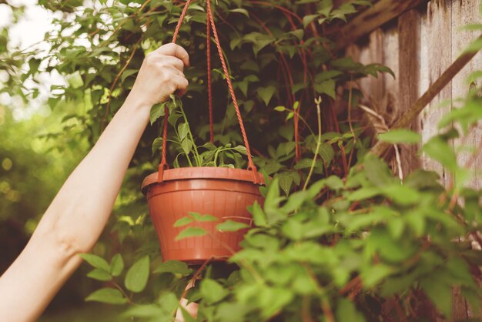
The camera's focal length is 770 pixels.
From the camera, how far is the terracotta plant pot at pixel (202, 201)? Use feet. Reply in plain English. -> The estimated depth of the terracotta plant pot at pixel (202, 201) from the camera is 4.5 ft.
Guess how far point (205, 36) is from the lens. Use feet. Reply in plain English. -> The camera sees point (205, 36) at a depth of 5.8 ft.
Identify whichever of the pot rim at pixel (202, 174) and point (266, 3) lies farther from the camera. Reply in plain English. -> Between the pot rim at pixel (202, 174) and point (266, 3), the one lying at greater depth is point (266, 3).
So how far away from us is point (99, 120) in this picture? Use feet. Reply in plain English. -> Relative to the camera, point (99, 120) sits at a depth of 6.6 ft.
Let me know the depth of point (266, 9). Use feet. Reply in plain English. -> The depth of point (266, 9) is 6.4 ft.
